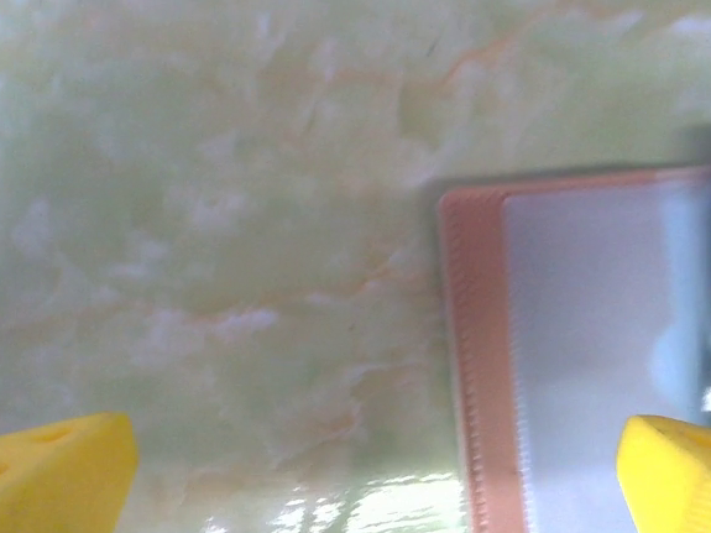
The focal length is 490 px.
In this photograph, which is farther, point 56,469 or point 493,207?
point 493,207

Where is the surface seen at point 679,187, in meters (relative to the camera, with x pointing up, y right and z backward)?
(0.022, 0.089, -0.129)

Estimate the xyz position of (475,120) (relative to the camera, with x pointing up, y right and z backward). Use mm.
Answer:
(41, 34, -134)

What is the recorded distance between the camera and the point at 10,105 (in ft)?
0.445

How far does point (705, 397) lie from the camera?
0.125 m

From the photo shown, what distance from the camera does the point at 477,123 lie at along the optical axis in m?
0.134

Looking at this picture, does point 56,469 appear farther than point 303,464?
No

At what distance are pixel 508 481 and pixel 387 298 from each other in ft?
0.195

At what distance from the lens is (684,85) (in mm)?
134

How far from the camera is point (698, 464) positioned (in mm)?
69

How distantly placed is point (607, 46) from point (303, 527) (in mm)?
159

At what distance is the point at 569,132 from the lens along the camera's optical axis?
13.4 centimetres

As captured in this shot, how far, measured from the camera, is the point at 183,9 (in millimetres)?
136

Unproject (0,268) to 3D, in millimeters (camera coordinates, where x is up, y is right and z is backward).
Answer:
(-1, -97, -135)

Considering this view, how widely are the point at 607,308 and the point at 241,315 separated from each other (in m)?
0.098

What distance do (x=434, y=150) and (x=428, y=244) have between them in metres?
0.026

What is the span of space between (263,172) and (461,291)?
0.064 m

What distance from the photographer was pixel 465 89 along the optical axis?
13.4 cm

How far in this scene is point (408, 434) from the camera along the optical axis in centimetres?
13.3

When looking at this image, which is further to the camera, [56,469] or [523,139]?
[523,139]
